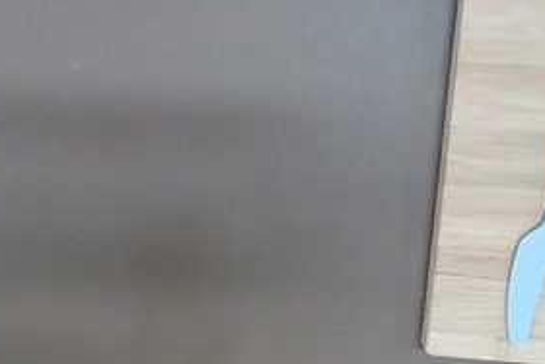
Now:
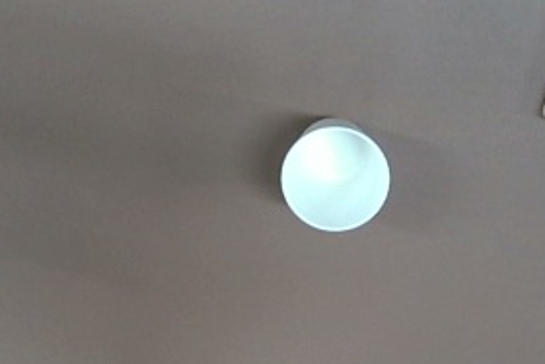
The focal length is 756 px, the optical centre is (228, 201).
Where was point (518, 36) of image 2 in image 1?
[373, 266]
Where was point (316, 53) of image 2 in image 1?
[152, 316]
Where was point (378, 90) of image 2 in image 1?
[230, 347]
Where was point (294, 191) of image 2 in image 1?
out of view
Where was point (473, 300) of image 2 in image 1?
out of view
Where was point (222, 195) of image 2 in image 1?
out of view
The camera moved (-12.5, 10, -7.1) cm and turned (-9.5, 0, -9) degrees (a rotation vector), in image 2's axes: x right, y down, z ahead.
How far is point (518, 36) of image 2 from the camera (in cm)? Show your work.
Same point in image 1: (373, 266)
Lens distortion: small
With the camera's turn undone = (373, 266) rotated by (9.5, 0, 9) degrees = (370, 163)
Shift in x = 370 - 518 = -148 px
Pixels from centre = 370 - 228 = 142 px
Depth = (focal length * move right - pixels from centre * move ahead) / shift = (756 * (-12.5) - 142 * (-7.1)) / (-148) = (-9450 - (-1008.2)) / (-148) = -8441.8 / (-148) = 57.0 cm
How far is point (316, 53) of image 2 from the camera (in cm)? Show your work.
Same point in image 1: (152, 316)
Lens distortion: small
With the camera's turn undone = (152, 316) rotated by (9.5, 0, 9) degrees = (146, 177)
Shift in x = 146 - 316 = -170 px
Pixels from centre = 146 - 228 = -82 px
Depth = (focal length * move right - pixels from centre * move ahead) / shift = (756 * (-12.5) - (-82) * (-7.1)) / (-170) = (-9450 - 582.2) / (-170) = -10032.2 / (-170) = 59.0 cm
